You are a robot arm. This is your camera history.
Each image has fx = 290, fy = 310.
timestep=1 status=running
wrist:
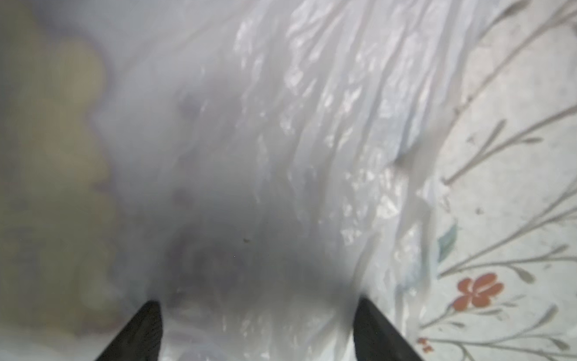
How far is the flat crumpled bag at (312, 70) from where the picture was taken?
2.5 inches
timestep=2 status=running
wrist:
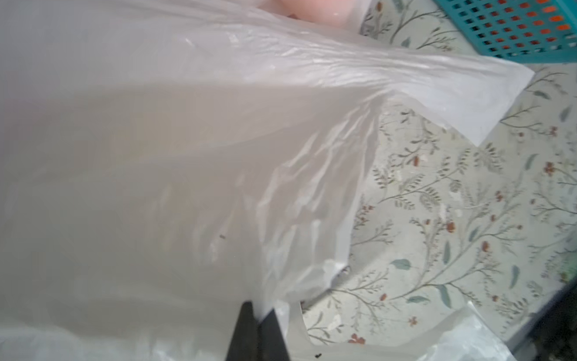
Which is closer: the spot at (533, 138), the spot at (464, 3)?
The spot at (464, 3)
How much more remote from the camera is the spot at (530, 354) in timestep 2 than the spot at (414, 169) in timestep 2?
3.2 inches
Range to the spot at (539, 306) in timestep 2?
16.1 inches
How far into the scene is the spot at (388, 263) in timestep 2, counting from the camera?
12.2 inches
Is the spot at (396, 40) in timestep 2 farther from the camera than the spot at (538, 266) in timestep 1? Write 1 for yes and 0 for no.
1
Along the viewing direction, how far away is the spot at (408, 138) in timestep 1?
2.9 inches
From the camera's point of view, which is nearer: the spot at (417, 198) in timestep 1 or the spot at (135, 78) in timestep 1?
The spot at (135, 78) in timestep 1
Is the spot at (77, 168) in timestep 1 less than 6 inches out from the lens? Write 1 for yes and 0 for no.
1
